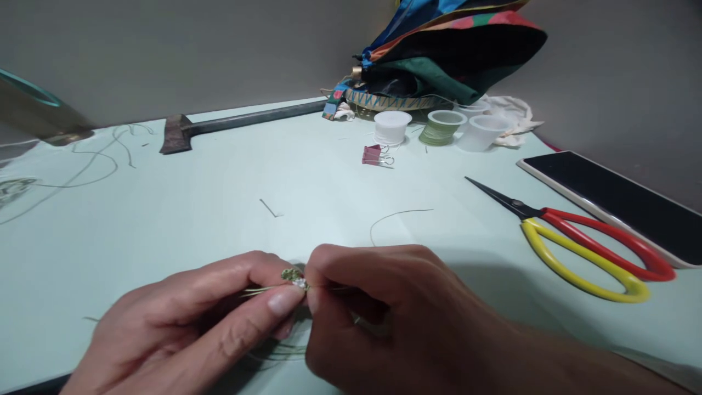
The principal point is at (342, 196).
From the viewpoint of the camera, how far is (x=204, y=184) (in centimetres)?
21.9

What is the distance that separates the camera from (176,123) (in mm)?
287

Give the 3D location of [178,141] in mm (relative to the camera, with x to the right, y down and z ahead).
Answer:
(-257, -115, 271)

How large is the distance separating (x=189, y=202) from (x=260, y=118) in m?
0.222

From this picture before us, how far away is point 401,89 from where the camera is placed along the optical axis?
24.2 cm

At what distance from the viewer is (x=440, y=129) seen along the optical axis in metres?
0.230

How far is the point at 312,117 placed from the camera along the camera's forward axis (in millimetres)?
317

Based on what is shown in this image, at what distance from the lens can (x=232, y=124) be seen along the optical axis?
0.299 m

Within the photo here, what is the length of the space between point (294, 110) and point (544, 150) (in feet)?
1.300

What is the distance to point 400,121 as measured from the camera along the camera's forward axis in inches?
8.90

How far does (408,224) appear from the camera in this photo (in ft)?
0.561

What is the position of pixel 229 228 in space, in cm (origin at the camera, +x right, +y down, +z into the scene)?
(-11.7, 4.3, 17.9)

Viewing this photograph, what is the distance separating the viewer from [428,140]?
24.8cm

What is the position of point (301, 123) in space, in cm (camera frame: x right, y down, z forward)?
(-7.3, -17.2, 30.6)
